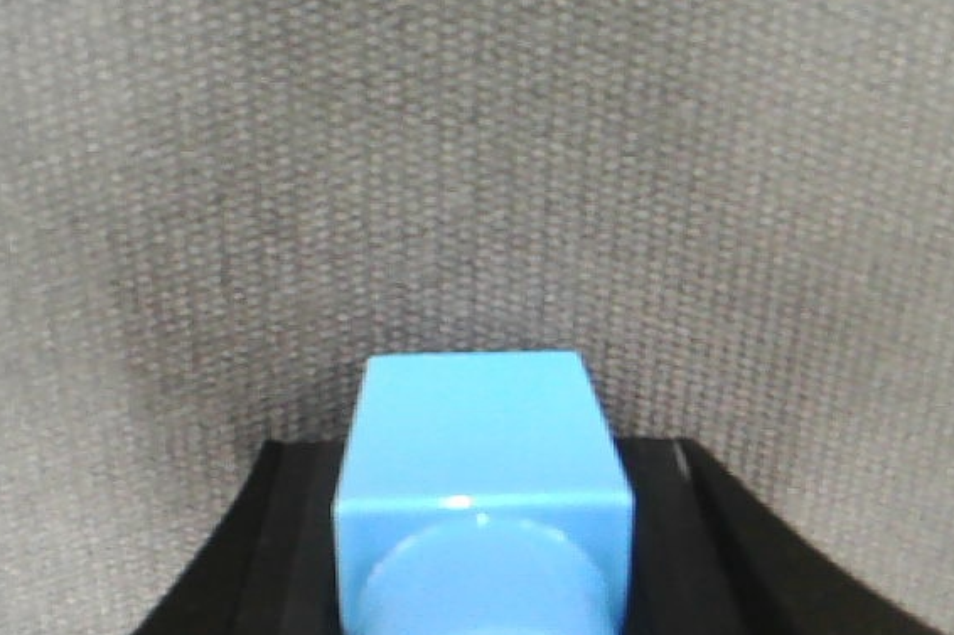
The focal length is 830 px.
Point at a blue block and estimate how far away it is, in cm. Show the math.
Position in the image: (486, 502)
Edges: (336, 531), (631, 529)
Size in pixels = sqrt((631 - 336)^2 + (531 - 529)^2) = 295 px
Real size ≈ 3.0 cm
Distance = focal length * real size / size in pixels = 830 * 3.0 / 295 = 8.4 cm
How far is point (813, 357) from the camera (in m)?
0.120
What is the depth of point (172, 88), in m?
0.106
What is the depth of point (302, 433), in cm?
12.2
